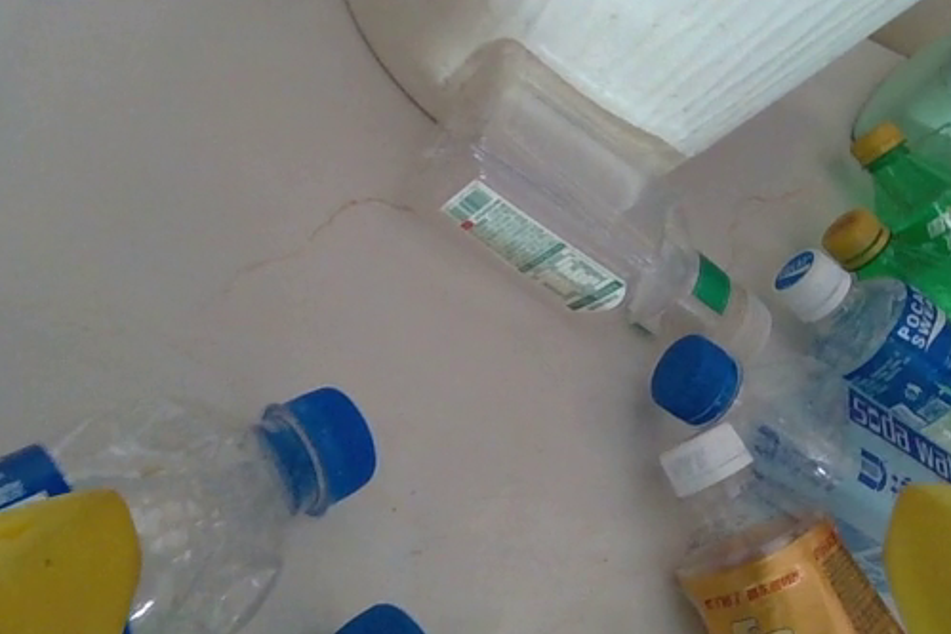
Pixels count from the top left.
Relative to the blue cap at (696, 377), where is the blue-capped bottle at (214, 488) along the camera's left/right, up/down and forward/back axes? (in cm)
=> Left: 13.7 centimetres / down: 0.3 centimetres / back: 12.0 centimetres.
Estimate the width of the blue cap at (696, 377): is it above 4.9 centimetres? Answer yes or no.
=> No.
